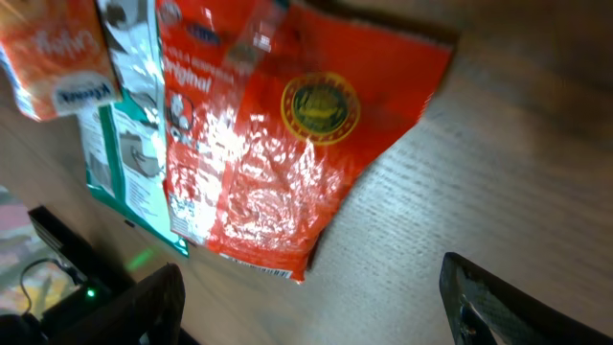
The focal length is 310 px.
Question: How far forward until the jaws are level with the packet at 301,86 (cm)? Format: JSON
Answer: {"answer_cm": 4.7}

